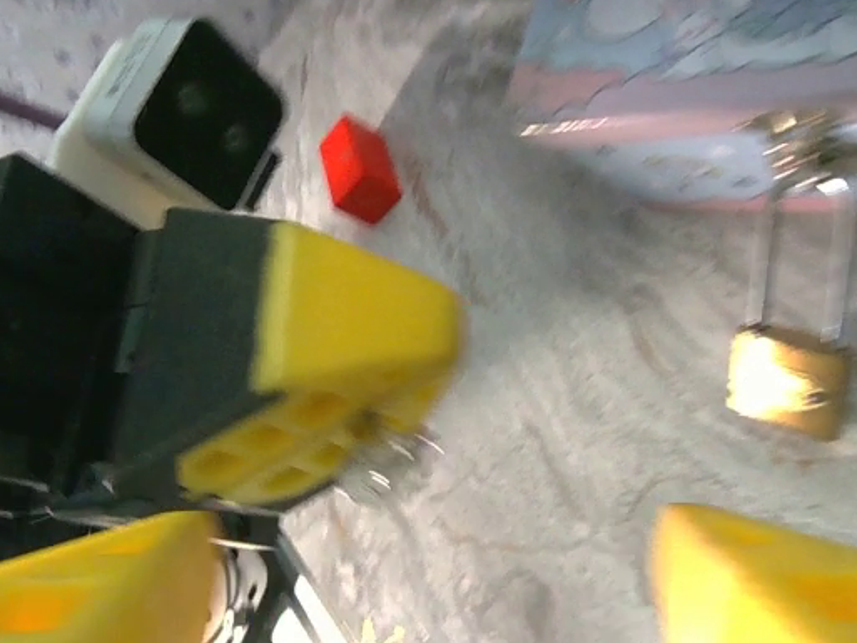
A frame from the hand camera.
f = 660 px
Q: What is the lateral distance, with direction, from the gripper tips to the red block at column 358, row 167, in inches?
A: 1.6 in left
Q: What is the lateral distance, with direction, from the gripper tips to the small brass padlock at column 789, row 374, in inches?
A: 3.8 in right
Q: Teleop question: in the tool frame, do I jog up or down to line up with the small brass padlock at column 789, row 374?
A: down
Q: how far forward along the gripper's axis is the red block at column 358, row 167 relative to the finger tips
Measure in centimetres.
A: 28.5 cm
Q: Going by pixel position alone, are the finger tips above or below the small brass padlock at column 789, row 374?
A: below
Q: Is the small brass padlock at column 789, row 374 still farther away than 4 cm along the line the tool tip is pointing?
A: yep
